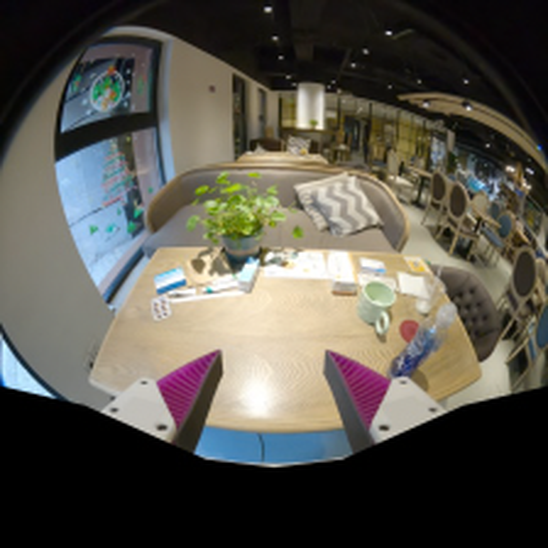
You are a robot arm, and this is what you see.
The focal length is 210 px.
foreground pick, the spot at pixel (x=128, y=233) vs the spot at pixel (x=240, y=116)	the spot at pixel (x=128, y=233)
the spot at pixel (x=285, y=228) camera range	1.4 meters
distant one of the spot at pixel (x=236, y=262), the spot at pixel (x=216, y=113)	the spot at pixel (x=216, y=113)
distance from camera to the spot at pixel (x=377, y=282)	0.6 meters
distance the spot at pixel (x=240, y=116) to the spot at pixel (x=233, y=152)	1.1 meters
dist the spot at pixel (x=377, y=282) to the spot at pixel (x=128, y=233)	1.6 meters
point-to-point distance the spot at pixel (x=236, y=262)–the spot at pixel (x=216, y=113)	2.7 meters
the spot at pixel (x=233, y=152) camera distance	3.3 meters
